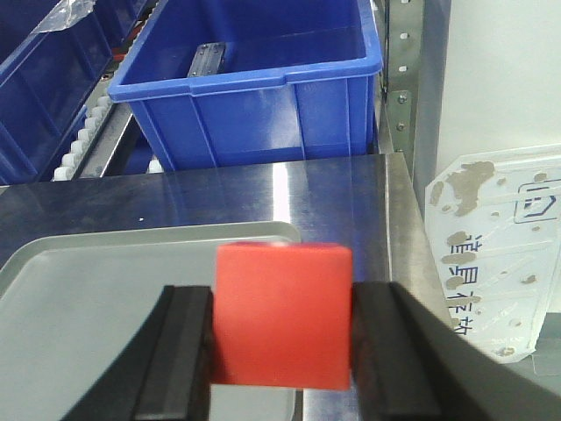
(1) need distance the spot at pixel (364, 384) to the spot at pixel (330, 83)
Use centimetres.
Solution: 46.3 cm.
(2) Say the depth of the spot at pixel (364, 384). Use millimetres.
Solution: 95 mm.
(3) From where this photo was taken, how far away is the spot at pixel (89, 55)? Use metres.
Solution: 0.892 m.
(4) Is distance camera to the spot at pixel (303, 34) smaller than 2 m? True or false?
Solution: True.
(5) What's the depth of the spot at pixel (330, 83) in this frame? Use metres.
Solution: 0.522 m.
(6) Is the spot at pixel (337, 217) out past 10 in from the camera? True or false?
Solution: True.
